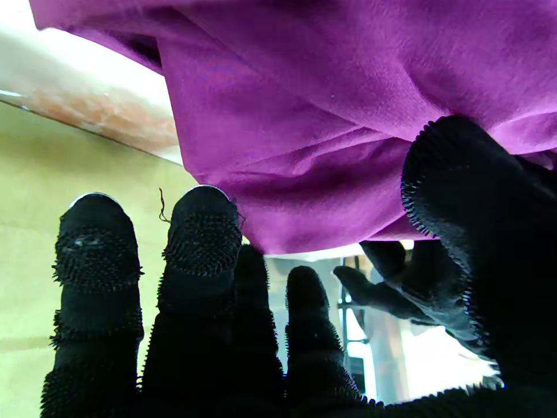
**closest to cam between point (140, 93) and point (88, 164)?
(A) point (88, 164)
(B) point (140, 93)**
(B) point (140, 93)

**Work out how far point (156, 97) is from the camera's viewpoint.
(A) 14.0 centimeters
(B) 1.3 centimeters
(C) 2.9 centimeters
(D) 6.4 centimeters**
(A) 14.0 centimeters

**What's the distance to point (18, 313) from the camera position?
(A) 2.6 centimeters
(B) 5.7 centimeters
(C) 12.5 centimeters**
(C) 12.5 centimeters

**How far would I have to move to get from point (156, 97) to point (3, 221) in a straight line?
(A) 3.9 centimeters
(B) 8.5 centimeters**
(B) 8.5 centimeters

**how far between point (143, 108) and point (50, 194)
(A) 6.1 centimeters
(B) 1.7 centimeters
(C) 3.2 centimeters
(D) 0.9 centimeters**
(A) 6.1 centimeters

**What distance is point (143, 108) from the camera at?
(A) 6.8 centimeters
(B) 14.7 centimeters**
(B) 14.7 centimeters

**From this vantage point, how far off is point (3, 221)?
(A) 18.5 centimeters
(B) 12.5 centimeters**
(B) 12.5 centimeters

